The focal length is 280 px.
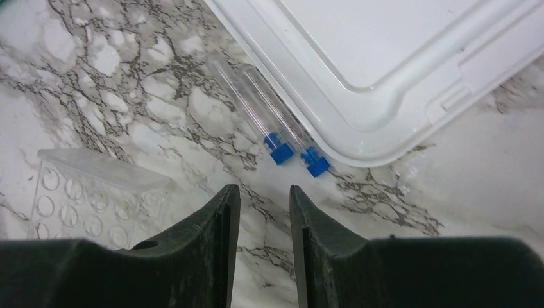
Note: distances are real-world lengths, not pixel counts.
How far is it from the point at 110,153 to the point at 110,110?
3.1cm

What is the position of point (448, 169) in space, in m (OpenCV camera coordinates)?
(0.103, 0.008, 0.163)

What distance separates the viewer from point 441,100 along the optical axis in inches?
5.84

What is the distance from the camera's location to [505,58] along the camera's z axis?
14.2cm

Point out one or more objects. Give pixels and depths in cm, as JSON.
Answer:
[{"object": "white lid", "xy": [398, 58], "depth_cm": 15.2}]

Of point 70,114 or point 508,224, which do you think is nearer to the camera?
point 508,224

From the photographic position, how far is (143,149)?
20.1cm

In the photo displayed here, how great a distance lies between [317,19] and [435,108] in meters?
0.082

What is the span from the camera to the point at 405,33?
0.493 feet

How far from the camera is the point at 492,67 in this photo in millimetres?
143

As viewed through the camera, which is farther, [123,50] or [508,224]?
[123,50]

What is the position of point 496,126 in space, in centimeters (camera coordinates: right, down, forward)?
(12.7, -1.7, 15.6)

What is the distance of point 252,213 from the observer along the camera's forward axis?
188 mm

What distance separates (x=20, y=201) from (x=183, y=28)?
0.641ft

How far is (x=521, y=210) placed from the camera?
157mm

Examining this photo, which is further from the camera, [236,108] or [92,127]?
[92,127]

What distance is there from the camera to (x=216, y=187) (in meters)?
0.192

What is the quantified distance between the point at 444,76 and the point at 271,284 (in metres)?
0.165
